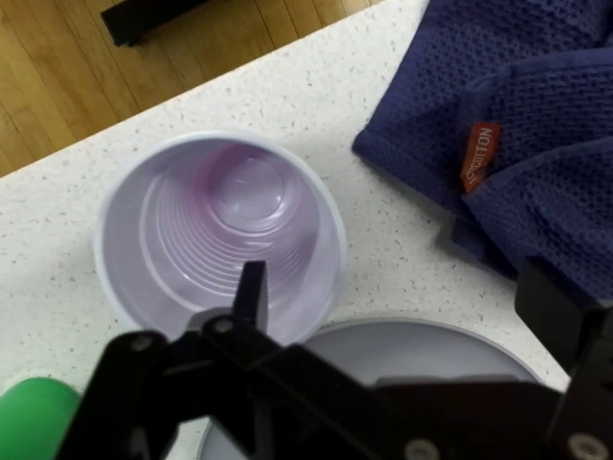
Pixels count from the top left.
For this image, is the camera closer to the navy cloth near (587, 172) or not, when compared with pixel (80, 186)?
Yes
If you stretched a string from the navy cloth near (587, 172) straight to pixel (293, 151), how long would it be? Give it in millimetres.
Approximately 158 mm
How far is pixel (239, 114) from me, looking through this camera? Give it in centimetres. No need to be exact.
Approximately 27 cm
